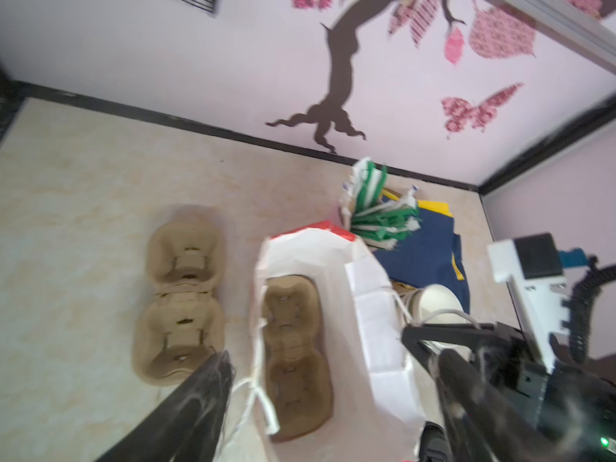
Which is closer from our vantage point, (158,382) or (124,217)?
(158,382)

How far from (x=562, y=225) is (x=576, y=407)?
69.8cm

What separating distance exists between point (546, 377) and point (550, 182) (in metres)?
0.753

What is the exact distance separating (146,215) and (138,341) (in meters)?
0.214

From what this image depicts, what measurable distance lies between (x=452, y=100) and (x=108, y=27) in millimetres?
672

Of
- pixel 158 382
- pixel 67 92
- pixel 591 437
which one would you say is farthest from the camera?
pixel 67 92

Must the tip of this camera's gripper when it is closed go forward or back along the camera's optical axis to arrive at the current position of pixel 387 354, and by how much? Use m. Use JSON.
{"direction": "forward", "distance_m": 0.182}

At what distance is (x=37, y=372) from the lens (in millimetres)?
378

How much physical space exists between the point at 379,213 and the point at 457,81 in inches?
14.10

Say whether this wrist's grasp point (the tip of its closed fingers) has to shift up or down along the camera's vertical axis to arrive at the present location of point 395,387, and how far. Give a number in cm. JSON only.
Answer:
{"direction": "down", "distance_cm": 10.6}

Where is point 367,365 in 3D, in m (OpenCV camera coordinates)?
(0.069, 0.143, 0.293)

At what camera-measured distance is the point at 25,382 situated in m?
0.372

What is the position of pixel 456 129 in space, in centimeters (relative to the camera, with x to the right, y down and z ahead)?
(39.9, -25.3, 64.7)

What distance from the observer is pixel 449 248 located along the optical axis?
1.941 feet

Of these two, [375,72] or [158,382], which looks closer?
[158,382]

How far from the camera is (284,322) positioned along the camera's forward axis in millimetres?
446

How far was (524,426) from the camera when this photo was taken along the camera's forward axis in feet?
0.193

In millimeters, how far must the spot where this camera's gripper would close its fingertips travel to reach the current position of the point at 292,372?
366

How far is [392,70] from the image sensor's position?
50.0cm

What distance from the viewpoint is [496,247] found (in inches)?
7.77

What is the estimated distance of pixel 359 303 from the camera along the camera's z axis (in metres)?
0.297

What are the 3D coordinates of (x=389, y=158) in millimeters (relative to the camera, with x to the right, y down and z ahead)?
(242, -199, 731)

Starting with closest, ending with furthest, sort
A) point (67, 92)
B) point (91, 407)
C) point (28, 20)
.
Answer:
point (91, 407)
point (28, 20)
point (67, 92)

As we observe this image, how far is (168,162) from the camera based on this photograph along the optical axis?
531 mm

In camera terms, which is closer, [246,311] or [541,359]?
[541,359]

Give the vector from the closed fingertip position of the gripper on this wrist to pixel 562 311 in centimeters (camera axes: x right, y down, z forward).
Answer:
(17.9, 0.8, 7.9)

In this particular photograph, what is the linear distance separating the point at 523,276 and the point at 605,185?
669mm
